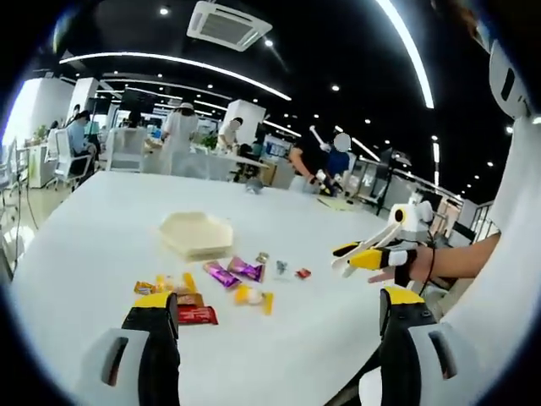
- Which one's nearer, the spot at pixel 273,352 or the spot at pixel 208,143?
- The closer one is the spot at pixel 273,352.
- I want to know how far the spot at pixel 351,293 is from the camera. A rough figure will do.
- Depth: 40 centimetres.
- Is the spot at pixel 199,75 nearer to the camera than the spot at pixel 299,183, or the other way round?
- The spot at pixel 299,183, by the look of it.
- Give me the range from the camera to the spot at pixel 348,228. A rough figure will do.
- Approximately 95 centimetres.
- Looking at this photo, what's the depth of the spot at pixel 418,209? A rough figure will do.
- The depth is 23 centimetres.
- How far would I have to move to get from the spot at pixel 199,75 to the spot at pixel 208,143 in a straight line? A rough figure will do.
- About 280 centimetres, straight-line.
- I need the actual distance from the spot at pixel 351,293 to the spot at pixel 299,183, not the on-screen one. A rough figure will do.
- approx 137 centimetres
